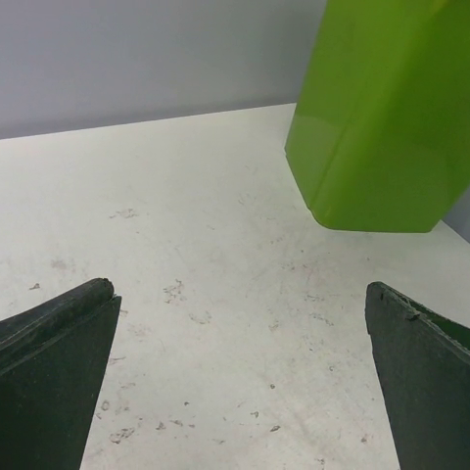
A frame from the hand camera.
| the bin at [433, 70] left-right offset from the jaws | 20.5 cm right |
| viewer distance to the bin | 47.7 cm |
